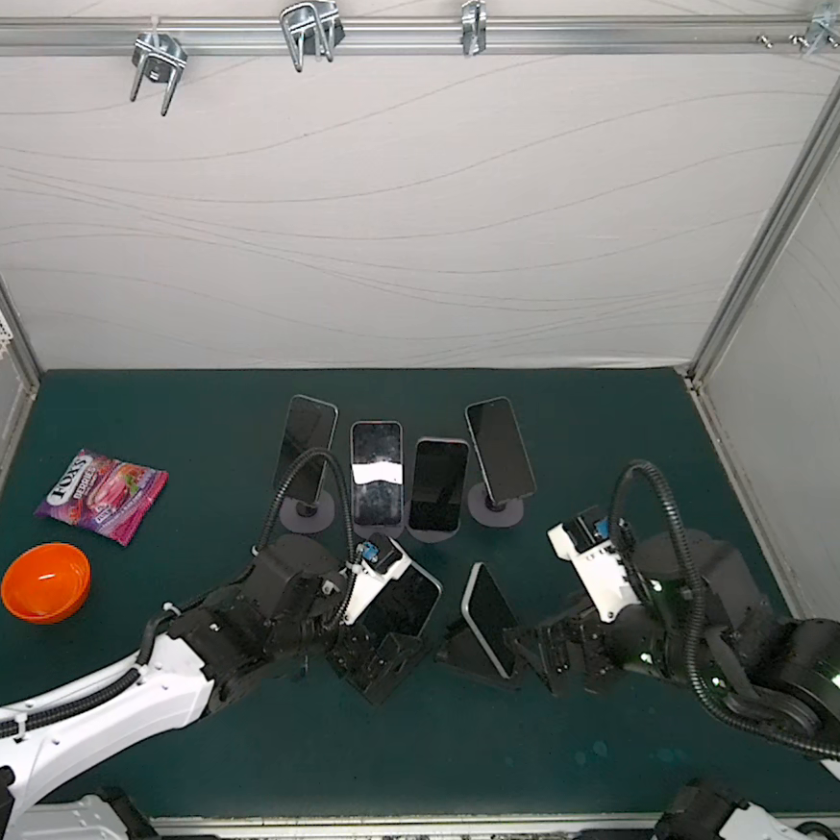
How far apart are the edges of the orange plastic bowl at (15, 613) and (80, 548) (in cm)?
11.4
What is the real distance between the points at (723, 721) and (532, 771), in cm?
40.6
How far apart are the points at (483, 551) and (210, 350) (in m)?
0.575
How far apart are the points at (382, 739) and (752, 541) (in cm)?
61.7
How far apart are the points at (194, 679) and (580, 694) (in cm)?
32.6
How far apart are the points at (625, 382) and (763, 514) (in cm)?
30.5
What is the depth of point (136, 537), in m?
1.020
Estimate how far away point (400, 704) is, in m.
0.875
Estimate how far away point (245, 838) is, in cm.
78.3
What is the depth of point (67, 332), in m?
1.200
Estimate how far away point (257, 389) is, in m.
1.226
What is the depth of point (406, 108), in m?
0.908
